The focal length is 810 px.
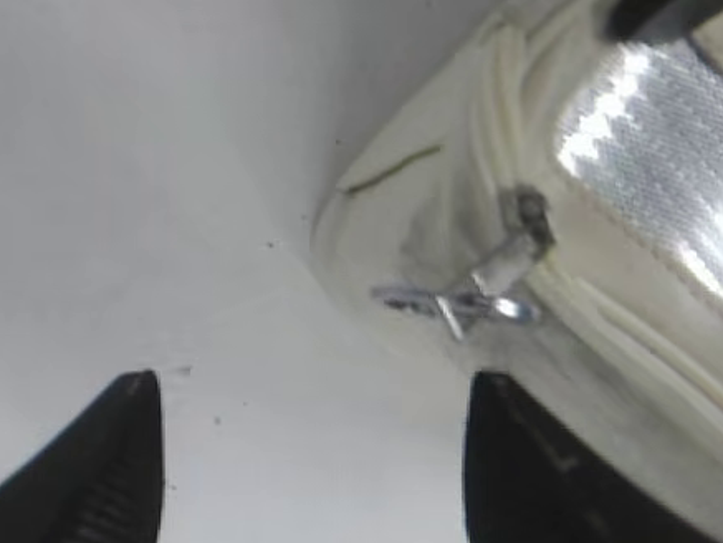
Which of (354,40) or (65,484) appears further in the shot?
(354,40)

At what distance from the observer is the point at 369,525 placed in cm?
27.1

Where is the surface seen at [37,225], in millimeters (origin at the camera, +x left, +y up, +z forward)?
(99, 14, 242)

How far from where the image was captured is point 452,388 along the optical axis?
0.284 m

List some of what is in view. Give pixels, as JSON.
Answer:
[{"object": "ring", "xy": [454, 310]}]

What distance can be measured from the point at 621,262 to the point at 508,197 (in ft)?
0.074

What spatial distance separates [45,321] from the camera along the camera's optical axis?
0.793ft

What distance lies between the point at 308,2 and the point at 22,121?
10.4cm

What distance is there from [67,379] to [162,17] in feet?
0.392

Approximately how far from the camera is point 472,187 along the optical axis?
143 millimetres

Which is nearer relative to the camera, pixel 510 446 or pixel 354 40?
pixel 510 446

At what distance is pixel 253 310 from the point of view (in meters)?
0.263

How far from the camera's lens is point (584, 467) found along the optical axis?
9.4cm

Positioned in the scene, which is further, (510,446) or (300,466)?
(300,466)

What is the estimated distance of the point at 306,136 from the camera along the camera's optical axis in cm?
27.2

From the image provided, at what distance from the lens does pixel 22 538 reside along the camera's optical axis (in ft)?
0.247

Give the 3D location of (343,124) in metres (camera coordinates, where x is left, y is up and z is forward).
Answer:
(0.006, 0.050, 0.277)

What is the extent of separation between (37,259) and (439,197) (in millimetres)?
144
